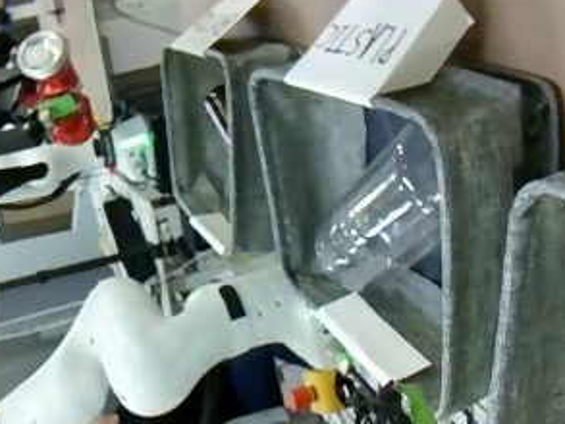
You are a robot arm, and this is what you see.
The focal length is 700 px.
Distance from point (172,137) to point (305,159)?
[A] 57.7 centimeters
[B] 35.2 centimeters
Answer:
[B] 35.2 centimeters
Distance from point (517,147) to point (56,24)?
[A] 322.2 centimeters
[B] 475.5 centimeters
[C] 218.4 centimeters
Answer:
[C] 218.4 centimeters
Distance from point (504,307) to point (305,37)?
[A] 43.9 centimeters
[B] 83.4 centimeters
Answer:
[A] 43.9 centimeters
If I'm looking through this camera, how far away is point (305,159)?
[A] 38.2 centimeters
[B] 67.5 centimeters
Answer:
[B] 67.5 centimeters
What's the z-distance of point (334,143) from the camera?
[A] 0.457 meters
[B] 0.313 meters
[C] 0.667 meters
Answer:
[C] 0.667 meters
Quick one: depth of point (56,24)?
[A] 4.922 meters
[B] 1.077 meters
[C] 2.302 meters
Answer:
[C] 2.302 meters
